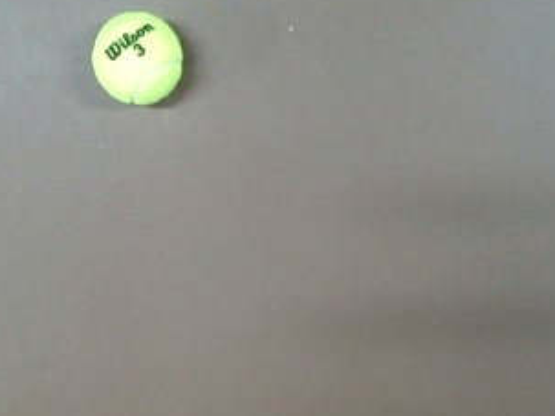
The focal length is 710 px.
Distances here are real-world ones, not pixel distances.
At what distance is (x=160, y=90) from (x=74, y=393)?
0.940 feet

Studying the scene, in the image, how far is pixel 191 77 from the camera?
60.0cm

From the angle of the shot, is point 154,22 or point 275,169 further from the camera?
point 275,169

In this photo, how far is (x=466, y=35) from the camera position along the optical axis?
1.981ft

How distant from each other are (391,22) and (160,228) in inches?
9.97

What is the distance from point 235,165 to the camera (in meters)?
0.610

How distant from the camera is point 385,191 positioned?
2.026ft

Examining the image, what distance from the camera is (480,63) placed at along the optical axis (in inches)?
23.89

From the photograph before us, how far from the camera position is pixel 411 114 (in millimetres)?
610

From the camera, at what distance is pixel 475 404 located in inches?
25.41

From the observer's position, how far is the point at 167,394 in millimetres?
634

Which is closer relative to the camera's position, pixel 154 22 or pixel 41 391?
pixel 154 22

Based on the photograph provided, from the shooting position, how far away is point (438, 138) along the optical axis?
2.013ft

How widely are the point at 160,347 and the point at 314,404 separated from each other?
15.1 cm

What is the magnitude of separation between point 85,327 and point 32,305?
51mm

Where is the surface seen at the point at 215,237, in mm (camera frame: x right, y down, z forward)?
(-55, 26, 618)

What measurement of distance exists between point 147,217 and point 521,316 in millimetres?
341

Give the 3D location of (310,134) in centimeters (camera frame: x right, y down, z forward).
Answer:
(2.7, -6.0, 61.0)

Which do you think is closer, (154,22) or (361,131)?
(154,22)

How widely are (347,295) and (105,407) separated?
245mm

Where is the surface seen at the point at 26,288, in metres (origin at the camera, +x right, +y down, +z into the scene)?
(-0.224, 0.071, 0.617)
